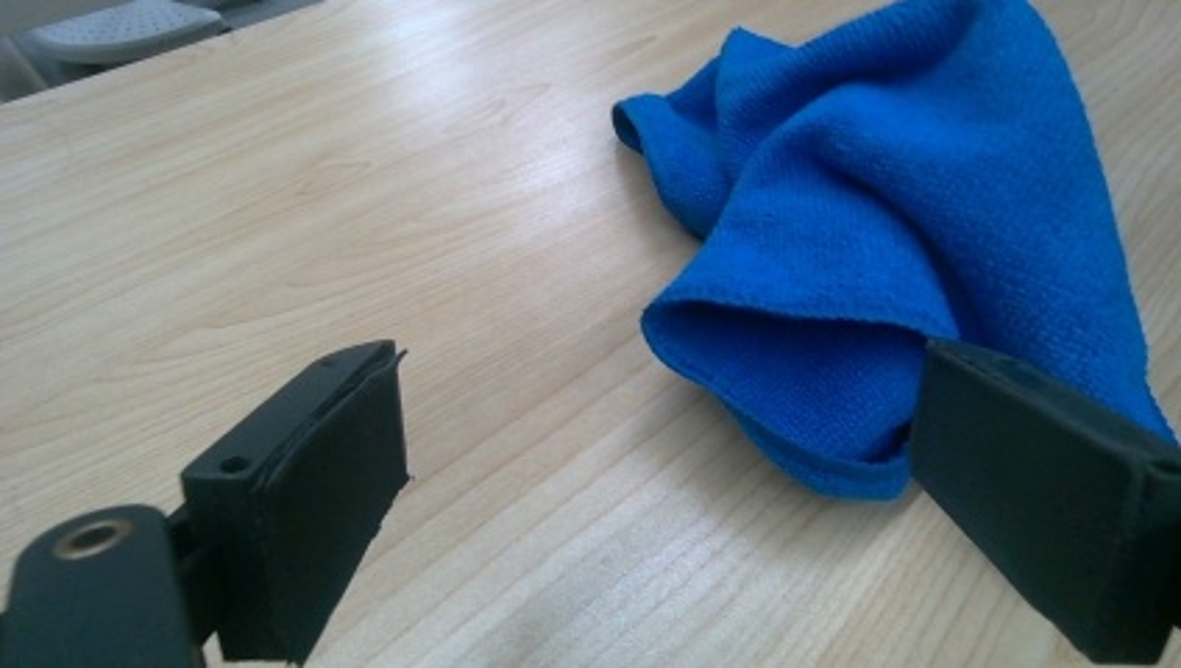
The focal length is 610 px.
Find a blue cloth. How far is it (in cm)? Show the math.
Pixel: (870, 160)
Edge pixels: (659, 296), (1108, 202)
Apparent size = √((1108 - 659)² + (296 - 202)²) = 459 px
True size ≈ 11.0 cm
Distance from the camera = focal length × true size / apparent size = 610 × 11.0 / 459 = 14.6 cm
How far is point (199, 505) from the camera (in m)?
0.061
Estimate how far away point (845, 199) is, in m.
0.155
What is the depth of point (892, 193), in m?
0.149
